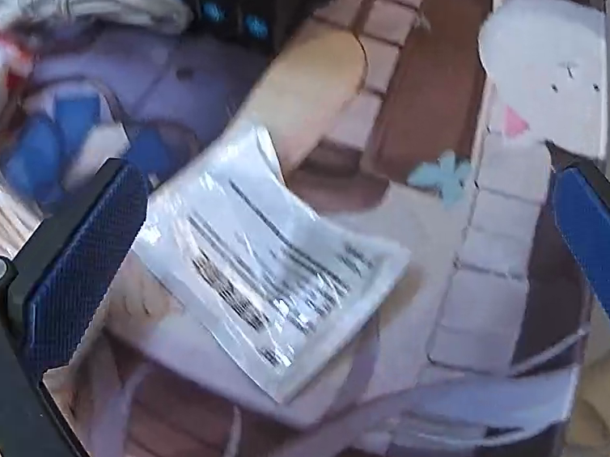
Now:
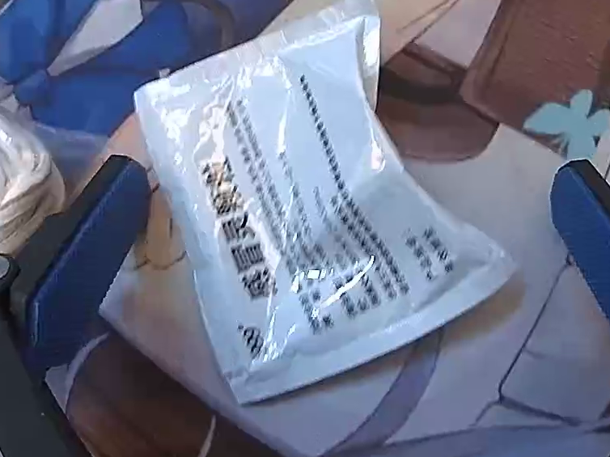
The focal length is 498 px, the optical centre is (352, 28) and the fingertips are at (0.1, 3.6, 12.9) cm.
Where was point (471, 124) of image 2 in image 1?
[371, 185]
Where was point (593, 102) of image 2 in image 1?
[456, 158]
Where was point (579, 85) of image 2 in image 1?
[444, 148]
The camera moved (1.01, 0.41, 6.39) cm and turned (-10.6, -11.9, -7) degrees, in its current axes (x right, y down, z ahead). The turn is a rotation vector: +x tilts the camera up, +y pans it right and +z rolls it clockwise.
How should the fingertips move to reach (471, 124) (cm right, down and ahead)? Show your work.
Match in image 1: (371, 185)
Lens distortion: too large to triangulate
Estimated depth ≈ 12.9 cm
Right of the camera ≈ 3.2 cm
Down from the camera ≈ 2.6 cm
Offset = (right, down, depth) − fingertips = (3.2, 2.6, 12.9) − (0.1, 3.6, 12.9) = (3.1, -1.0, 0.0) cm
Between the fingers? maybe
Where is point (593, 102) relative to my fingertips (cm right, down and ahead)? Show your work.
Match in image 1: (456, 158)
Lens distortion: too large to triangulate
Estimated depth ≈ 13.3 cm
Right of the camera ≈ 7.1 cm
Down from the camera ≈ 2.2 cm
Offset = (right, down, depth) − fingertips = (7.1, 2.2, 13.3) − (0.1, 3.6, 12.9) = (7.0, -1.4, 0.4) cm
Between the fingers? no
